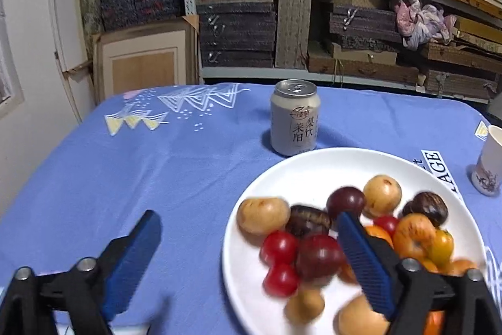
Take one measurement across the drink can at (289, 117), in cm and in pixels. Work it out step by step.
Physical span ≈ 5.9 cm
Opposite edges: (271, 117), (317, 117)
Span in the image = 317 - 271 = 46 px
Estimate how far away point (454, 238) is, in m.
0.180
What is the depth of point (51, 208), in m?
0.248
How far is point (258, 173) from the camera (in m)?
0.305
